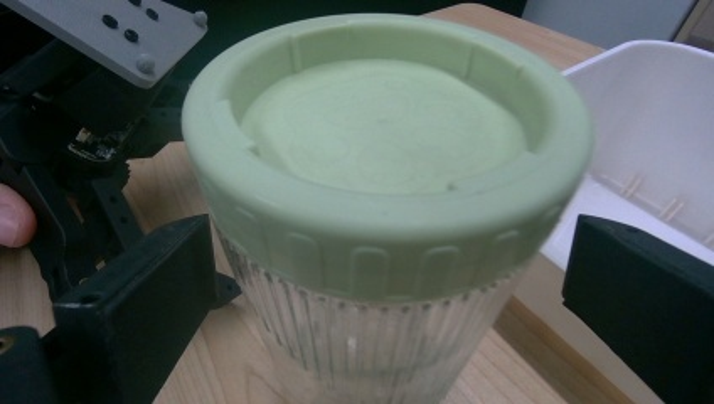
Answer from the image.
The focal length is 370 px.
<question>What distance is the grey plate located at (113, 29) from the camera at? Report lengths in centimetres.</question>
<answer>12.5</answer>
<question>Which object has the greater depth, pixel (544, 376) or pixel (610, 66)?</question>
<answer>pixel (610, 66)</answer>
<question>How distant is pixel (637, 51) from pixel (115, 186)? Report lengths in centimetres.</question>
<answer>27.2</answer>
